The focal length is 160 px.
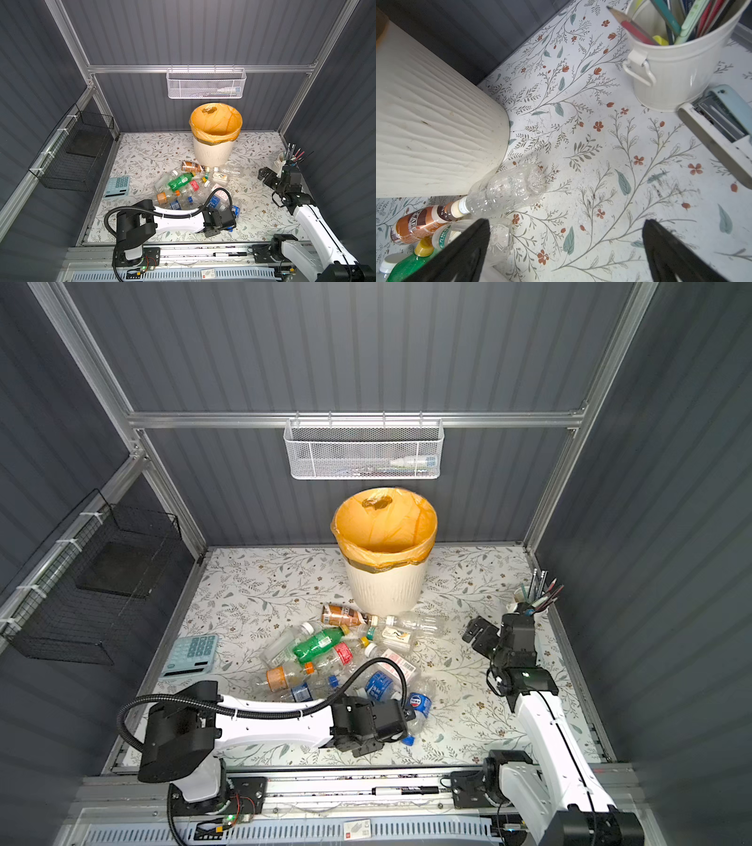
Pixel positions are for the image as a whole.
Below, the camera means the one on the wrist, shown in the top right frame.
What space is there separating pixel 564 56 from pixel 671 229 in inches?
13.32

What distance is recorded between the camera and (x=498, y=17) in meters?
0.400

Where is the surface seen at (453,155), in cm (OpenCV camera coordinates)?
(-17.3, 2.2, 25.2)

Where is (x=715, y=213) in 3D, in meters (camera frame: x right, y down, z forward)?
(0.163, 0.073, 0.169)

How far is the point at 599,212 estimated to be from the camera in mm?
223

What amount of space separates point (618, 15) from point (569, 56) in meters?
0.240

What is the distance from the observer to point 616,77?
0.272m

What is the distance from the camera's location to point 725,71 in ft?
0.654

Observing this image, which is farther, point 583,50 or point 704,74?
point 583,50

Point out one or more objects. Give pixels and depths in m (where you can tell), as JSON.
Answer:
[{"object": "stapler", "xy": [739, 132], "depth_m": 0.160}, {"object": "clear bottle", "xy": [507, 190]}]

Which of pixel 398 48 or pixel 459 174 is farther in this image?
pixel 459 174

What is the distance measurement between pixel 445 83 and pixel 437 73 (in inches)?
0.57

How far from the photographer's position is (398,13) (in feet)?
1.096

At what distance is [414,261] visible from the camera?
30.9 cm

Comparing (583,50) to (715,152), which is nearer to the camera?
(715,152)

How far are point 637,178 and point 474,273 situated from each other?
0.641 feet

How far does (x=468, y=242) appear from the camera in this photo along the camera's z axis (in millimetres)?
78

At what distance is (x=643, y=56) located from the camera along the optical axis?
5.82 inches
